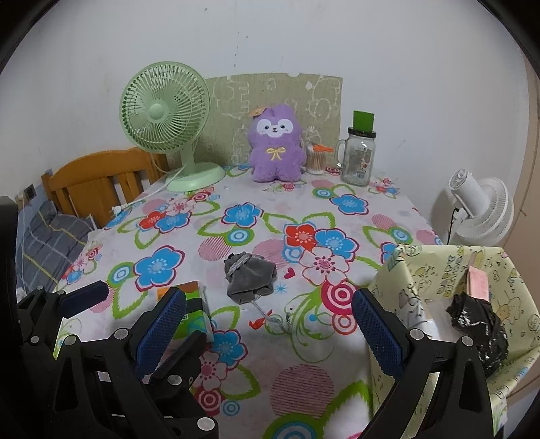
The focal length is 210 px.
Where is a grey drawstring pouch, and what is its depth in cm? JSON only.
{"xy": [250, 277], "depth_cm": 22.1}
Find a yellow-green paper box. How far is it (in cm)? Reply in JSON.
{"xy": [439, 270], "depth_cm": 15.2}
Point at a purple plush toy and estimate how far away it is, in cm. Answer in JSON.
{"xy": [275, 144], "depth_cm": 46.4}
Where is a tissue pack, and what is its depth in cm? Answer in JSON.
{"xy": [192, 297], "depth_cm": 20.6}
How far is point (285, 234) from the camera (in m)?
0.33
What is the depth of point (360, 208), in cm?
39.2
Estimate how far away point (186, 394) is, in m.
0.07
